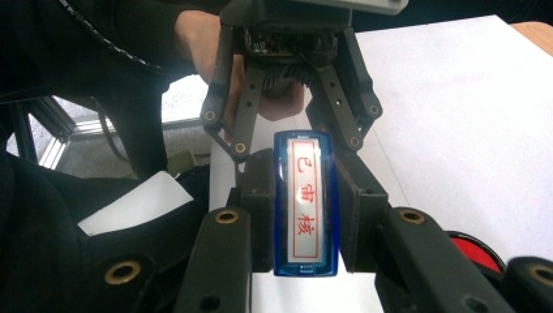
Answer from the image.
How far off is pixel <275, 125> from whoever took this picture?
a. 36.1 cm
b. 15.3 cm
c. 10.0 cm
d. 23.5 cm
a. 36.1 cm
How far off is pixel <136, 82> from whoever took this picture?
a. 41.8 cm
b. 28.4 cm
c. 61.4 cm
b. 28.4 cm
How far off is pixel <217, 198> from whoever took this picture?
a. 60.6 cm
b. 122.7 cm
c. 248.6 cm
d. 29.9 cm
d. 29.9 cm
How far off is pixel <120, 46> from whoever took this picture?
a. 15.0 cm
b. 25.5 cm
b. 25.5 cm
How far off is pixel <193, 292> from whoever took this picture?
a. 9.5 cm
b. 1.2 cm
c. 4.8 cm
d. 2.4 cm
c. 4.8 cm
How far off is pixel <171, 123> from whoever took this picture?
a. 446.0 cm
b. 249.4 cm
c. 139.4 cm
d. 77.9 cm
c. 139.4 cm
